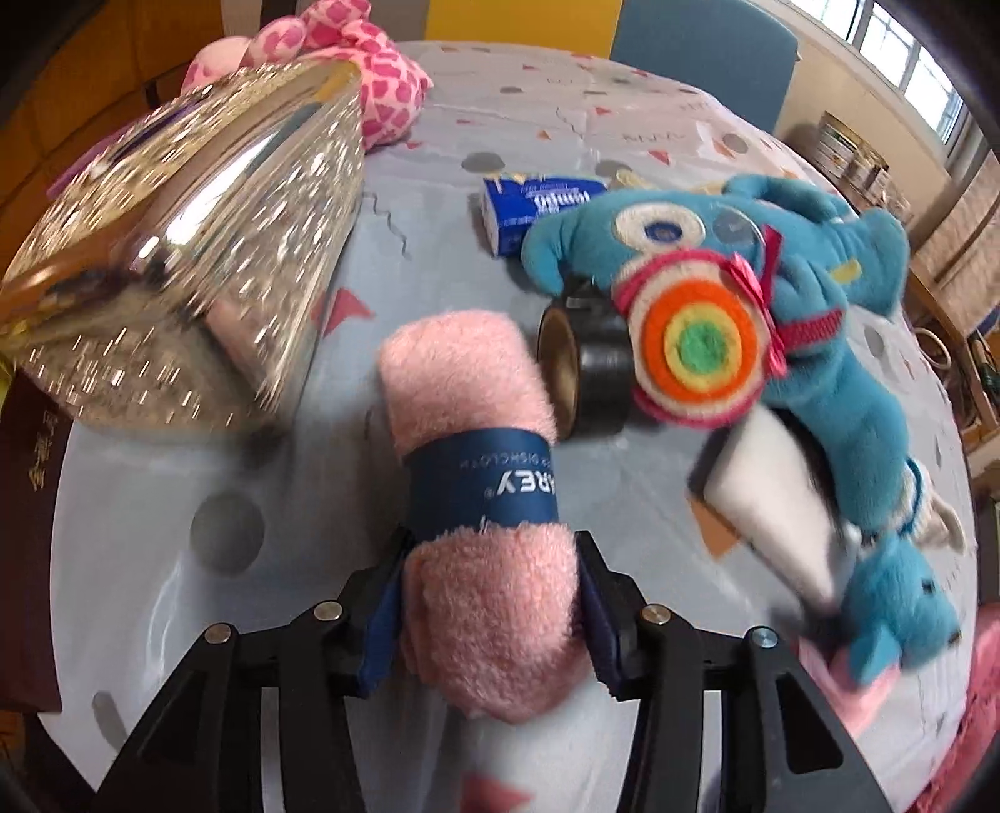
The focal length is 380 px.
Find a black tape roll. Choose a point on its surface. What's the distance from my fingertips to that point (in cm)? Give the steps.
Where the fingertips would meet: pixel (494, 542), depth ≈ 12.9 cm
Black tape roll: pixel (585, 345), depth ≈ 11.1 cm
Forward = object depth − fingertip depth = 11.1 − 12.9 = -1.8 cm
Right of the fingertips ≈ 2.7 cm
Down from the fingertips ≈ -6.4 cm
Straight-line distance = √(forward² + right² + down²) = √((-1.8)² + 2.7² + (-6.4)²) = 7.2 cm
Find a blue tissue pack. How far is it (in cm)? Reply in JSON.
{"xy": [515, 201], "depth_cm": 16.8}
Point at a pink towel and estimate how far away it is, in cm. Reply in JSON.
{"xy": [491, 596], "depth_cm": 8.2}
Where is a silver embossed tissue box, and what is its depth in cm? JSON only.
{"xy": [255, 167], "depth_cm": 6.6}
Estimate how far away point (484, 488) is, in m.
0.091
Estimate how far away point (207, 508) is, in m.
0.114
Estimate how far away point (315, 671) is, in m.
0.053
